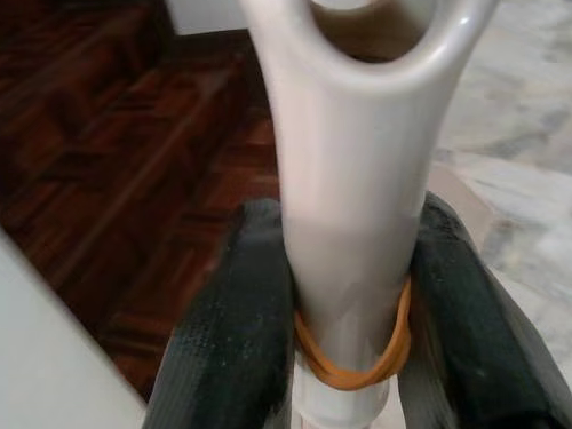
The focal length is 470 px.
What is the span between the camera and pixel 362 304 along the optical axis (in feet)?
0.23

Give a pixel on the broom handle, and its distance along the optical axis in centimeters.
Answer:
(347, 181), 6.0 centimeters

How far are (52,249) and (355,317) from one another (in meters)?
0.84

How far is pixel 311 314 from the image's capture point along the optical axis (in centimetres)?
7.5

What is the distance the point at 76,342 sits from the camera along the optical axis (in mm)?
478

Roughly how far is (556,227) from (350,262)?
116.5 cm

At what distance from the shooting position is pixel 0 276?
0.39 m

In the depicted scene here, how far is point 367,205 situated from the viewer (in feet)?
0.20

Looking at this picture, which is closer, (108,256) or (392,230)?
(392,230)

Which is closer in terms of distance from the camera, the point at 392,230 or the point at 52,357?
the point at 392,230

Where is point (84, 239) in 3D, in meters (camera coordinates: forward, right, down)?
(0.817, -0.345, 0.042)

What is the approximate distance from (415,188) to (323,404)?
0.174 feet

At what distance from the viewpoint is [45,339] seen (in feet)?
1.44

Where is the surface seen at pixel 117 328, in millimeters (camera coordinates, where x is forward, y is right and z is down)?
(857, -301, 203)

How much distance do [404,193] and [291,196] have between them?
0.01 meters

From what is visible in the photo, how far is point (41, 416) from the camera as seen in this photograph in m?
0.45

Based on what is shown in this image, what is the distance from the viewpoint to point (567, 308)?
905 mm
